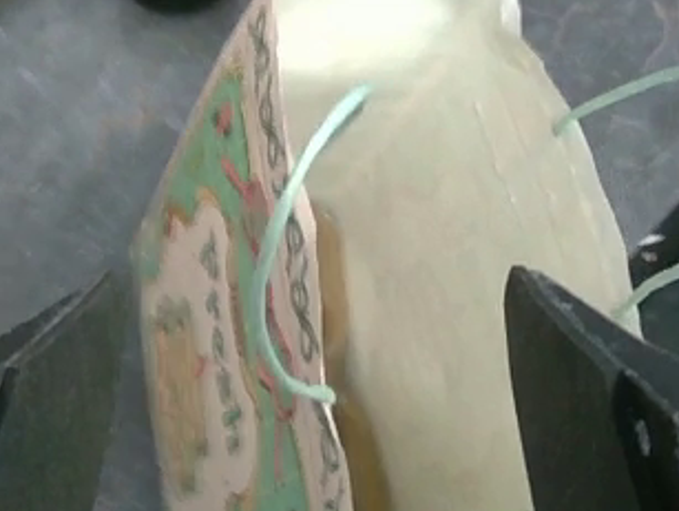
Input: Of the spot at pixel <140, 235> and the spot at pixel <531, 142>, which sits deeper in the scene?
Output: spot at pixel <140, 235>
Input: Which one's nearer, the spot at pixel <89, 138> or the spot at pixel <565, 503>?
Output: spot at pixel <565, 503>
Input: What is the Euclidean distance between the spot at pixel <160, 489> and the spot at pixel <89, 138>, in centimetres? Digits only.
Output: 23.0
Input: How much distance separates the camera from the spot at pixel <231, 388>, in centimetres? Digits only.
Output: 33.1
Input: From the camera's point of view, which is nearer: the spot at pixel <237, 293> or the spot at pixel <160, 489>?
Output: spot at pixel <237, 293>
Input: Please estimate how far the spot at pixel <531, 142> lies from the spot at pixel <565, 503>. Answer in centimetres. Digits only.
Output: 24.9
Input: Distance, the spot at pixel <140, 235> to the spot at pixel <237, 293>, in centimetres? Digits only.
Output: 19.3
